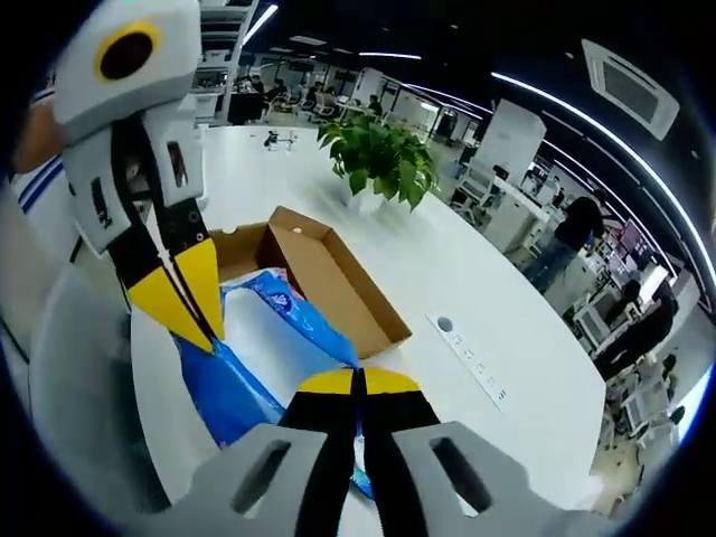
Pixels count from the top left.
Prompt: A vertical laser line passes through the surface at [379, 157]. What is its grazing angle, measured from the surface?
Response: 5 degrees

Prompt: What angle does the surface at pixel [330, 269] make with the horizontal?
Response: 29 degrees

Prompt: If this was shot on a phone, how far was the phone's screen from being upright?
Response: 40 degrees

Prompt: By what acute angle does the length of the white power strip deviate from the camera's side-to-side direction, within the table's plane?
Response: 56 degrees

